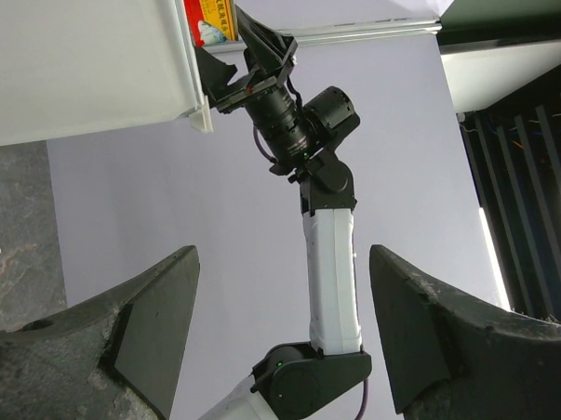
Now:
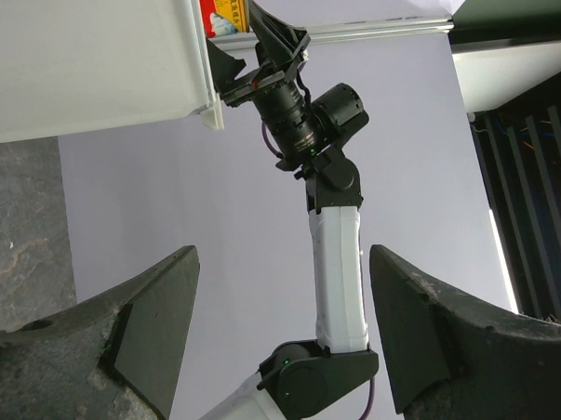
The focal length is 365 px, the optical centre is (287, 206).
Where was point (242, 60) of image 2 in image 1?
[233, 66]
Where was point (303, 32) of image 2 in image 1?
[291, 38]
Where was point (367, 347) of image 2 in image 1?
[361, 348]
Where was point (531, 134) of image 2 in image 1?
[520, 133]
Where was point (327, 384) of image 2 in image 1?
[320, 385]
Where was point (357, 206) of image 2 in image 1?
[351, 209]
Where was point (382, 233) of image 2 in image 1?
[374, 233]
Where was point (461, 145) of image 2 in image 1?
[451, 145]
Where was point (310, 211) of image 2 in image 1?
[304, 213]
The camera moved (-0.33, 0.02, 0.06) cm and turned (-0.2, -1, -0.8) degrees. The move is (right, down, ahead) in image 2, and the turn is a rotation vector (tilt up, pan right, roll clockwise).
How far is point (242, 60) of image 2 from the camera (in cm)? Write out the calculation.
Match in image 1: (233, 66)
Lens distortion: small
With the camera's turn undone = (233, 66) rotated by (0.2, 1, 0.8) degrees = (241, 64)
Parallax in y = 64 - 60 = 4 px, too small to triangulate
Estimated depth ~ 46.8 cm
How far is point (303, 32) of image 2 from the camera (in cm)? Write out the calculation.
Match in image 1: (291, 38)
Lens distortion: small
With the camera's turn undone = (291, 38) rotated by (0.2, 1, 0.8) degrees = (300, 37)
Parallax in y = 37 - 32 = 5 px, too small to triangulate
Estimated depth ~ 42.8 cm
